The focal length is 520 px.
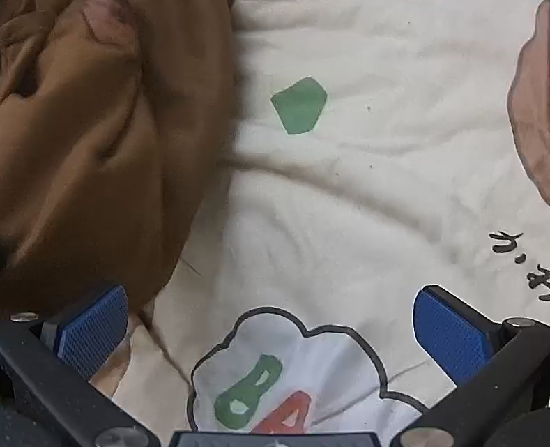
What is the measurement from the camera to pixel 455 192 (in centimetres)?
28.2

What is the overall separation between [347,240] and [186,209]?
0.365 feet

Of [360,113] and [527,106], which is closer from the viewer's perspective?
[527,106]

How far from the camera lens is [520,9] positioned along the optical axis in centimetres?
30.5

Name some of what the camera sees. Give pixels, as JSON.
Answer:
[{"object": "brown garment", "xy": [104, 114]}]

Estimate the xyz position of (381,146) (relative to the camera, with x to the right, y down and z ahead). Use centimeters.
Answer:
(6.7, -4.8, 31.8)

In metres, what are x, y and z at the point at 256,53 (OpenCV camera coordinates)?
(-0.015, -0.137, 0.402)

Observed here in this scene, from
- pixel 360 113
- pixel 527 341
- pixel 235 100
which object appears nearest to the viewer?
pixel 527 341

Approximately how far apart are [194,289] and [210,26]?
0.704 feet

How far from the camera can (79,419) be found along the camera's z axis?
6.4 centimetres

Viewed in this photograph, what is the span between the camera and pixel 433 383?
0.242m

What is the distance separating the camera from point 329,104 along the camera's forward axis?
1.148 feet

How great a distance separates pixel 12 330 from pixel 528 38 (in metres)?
0.330

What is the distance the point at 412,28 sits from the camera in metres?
0.342

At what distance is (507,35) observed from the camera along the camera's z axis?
11.90 inches

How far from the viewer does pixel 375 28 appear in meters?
0.357

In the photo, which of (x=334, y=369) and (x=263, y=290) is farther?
(x=263, y=290)

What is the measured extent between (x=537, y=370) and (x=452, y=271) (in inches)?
7.63
